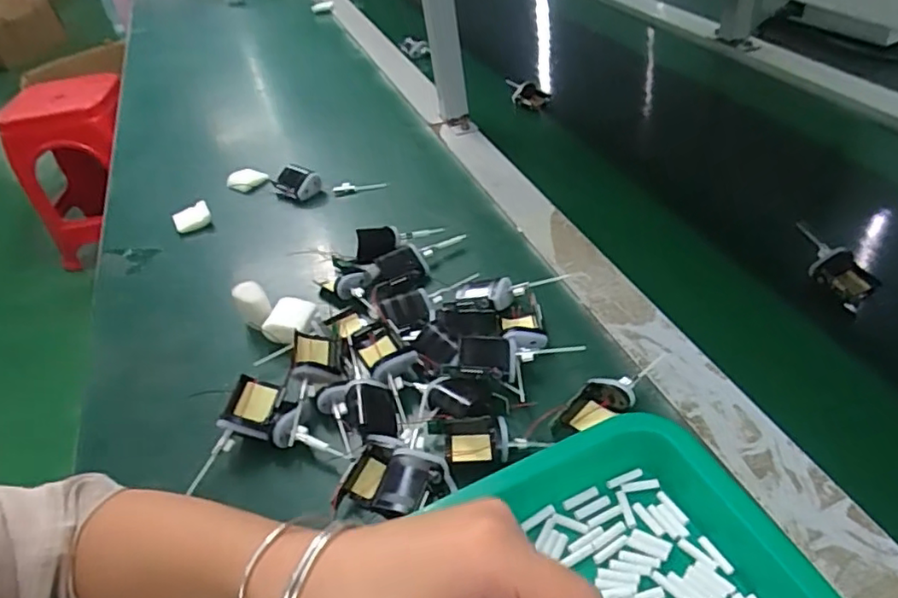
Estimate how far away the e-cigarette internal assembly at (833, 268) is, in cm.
50.0
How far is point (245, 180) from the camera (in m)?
0.688
